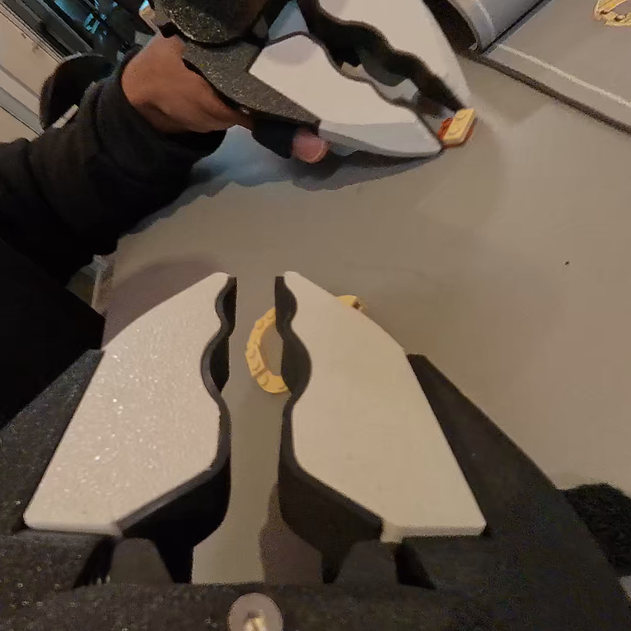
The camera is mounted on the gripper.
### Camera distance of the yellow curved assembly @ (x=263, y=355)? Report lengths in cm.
21.9 centimetres.

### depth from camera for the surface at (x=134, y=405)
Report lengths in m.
0.078 metres.

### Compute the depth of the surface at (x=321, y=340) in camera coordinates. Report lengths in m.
0.100 metres.

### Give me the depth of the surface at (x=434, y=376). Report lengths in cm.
9.4 centimetres.

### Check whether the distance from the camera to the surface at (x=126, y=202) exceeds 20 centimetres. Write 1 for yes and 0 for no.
1

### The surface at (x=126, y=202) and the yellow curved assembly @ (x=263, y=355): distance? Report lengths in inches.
8.4 inches.

